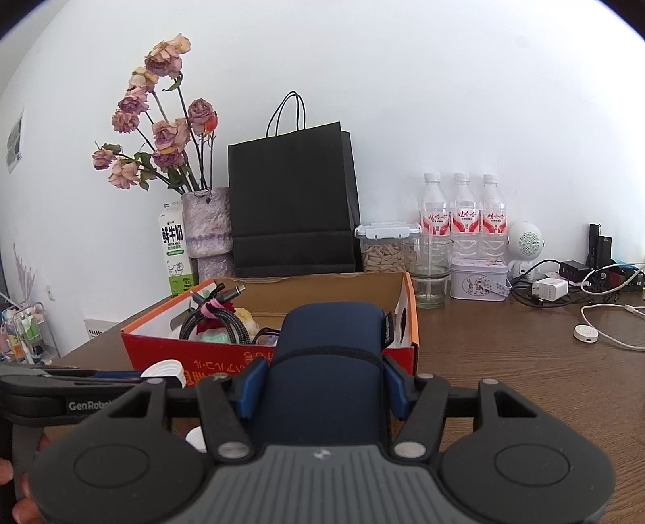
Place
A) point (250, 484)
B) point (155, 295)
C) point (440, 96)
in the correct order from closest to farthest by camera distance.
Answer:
1. point (250, 484)
2. point (440, 96)
3. point (155, 295)

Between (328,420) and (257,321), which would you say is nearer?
(328,420)

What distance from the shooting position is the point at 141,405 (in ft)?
0.242

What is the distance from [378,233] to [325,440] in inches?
18.35

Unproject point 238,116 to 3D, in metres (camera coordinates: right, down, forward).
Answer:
(-0.209, -0.426, 0.622)

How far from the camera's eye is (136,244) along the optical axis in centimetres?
82.2

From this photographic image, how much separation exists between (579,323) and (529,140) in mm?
404

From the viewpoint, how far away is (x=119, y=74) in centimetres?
64.9

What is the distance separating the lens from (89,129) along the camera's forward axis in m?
0.745

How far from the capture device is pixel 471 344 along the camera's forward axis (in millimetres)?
345

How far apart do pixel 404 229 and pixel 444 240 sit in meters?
0.082

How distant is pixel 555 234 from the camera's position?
1.699 ft

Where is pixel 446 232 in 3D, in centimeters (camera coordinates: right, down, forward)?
(23.9, -11.4, 53.9)

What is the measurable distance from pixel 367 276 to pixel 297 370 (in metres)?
0.341

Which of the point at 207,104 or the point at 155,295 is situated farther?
the point at 155,295

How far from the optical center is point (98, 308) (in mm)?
987

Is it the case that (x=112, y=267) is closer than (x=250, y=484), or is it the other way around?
(x=250, y=484)

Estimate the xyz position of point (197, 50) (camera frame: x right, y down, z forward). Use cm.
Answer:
(-35.3, -67.2, 57.9)

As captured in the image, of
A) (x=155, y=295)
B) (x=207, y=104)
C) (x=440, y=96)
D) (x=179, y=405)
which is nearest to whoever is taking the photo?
(x=179, y=405)

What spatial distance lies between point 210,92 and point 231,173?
0.299 m

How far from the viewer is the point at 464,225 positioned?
52.9 cm

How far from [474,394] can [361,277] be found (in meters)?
0.365

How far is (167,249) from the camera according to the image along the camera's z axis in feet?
2.189
